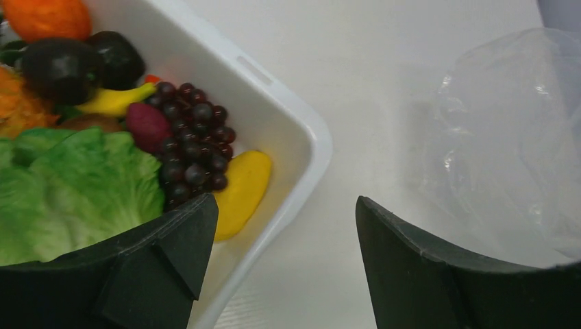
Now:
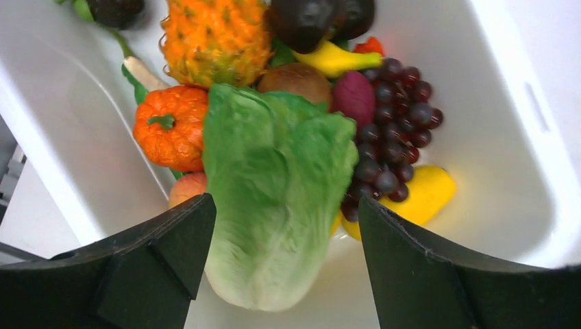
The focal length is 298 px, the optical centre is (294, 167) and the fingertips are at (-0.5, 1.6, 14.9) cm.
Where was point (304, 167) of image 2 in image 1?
[76, 179]
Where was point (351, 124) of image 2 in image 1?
[125, 136]
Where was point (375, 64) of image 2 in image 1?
[151, 91]
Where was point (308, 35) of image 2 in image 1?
[66, 85]
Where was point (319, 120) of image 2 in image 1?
[76, 137]
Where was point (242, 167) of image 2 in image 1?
out of view
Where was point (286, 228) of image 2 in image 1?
[81, 237]
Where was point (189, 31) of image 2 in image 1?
out of view
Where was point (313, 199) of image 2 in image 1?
[104, 204]
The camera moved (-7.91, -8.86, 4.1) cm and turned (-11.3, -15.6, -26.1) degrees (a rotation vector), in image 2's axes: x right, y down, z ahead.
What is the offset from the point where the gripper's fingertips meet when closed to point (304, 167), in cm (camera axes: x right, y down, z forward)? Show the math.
Match in image 1: (76, 179)
Lens distortion: small
With the camera's turn undone = (76, 179) rotated by (11.3, 15.6, 26.1) degrees = (201, 53)
Parallax in y = 53 - 167 = -114 px
Pixels from centre = 53 - 167 = -114 px
Depth = (focal length · move down - pixels from centre · move ahead) / parallax = (298 · (-8.86) - (-114) · 4.1) / (-114) = (-2640.28 - (-467.4)) / (-114) = -2172.88 / (-114) = 19.1 cm
Right of the camera = (x - centre x) · depth / focal length = (304 - 294) · 19.1 / 298 = 0.6 cm
Down from the camera = (y - centre y) · depth / focal length = (167 - 167) · 19.1 / 298 = 0.0 cm
Offset = (right, down, depth) - fingertips = (0.6, 0.0, 19.1) - (-0.5, 1.6, 14.9) = (1.1, -1.6, 4.2) cm
Between the fingers? no
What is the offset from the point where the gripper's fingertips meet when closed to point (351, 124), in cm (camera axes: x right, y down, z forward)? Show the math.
Match in image 1: (125, 136)
Lens distortion: small
With the camera's turn undone = (125, 136) rotated by (11.3, 15.6, 26.1) degrees = (252, 30)
Parallax in x = 252 - 351 = -99 px
Pixels from centre = 252 - 294 = -42 px
Depth = (focal length · move right - pixels from centre · move ahead) / parallax = (298 · (-7.91) - (-42) · 4.1) / (-99) = (-2357.18 - (-172.2)) / (-99) = -2184.98 / (-99) = 22.1 cm
Right of the camera = (x - centre x) · depth / focal length = (351 - 294) · 22.1 / 298 = 4.2 cm
Down from the camera = (y - centre y) · depth / focal length = (124 - 167) · 22.1 / 298 = -3.2 cm
Offset = (right, down, depth) - fingertips = (4.2, -3.2, 22.1) - (-0.5, 1.6, 14.9) = (4.7, -4.8, 7.2) cm
Between the fingers? no
